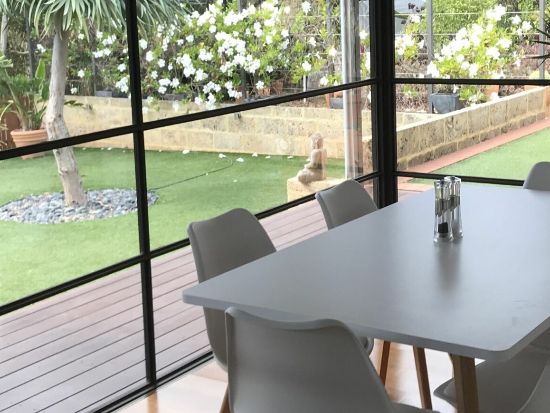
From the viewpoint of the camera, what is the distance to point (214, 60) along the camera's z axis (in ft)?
15.1

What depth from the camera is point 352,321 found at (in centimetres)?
255

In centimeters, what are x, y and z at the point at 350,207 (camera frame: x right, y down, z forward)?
(31, 0, 400)

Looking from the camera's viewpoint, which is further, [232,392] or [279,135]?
[279,135]

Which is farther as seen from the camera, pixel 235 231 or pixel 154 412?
pixel 154 412

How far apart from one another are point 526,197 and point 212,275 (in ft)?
4.74

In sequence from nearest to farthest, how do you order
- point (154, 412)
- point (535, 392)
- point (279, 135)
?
1. point (535, 392)
2. point (154, 412)
3. point (279, 135)

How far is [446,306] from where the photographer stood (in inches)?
103

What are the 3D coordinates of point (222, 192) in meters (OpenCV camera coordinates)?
(-0.26, -0.07, 4.75)

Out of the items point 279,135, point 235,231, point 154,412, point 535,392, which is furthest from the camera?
point 279,135

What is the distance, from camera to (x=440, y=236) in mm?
3401

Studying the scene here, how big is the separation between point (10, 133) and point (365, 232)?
1.38 m

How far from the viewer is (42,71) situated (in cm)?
374

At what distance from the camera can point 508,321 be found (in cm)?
248

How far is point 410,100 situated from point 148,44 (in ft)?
7.34

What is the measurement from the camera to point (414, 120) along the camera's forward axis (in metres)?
6.01

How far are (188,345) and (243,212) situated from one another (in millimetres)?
1314

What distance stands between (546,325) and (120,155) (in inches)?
86.9

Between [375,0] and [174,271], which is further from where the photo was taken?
[375,0]

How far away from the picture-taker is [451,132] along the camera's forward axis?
5.83 m

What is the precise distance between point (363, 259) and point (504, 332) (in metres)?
0.82

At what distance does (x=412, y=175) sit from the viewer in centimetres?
609

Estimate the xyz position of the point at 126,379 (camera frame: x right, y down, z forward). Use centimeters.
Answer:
(-65, 75, 430)
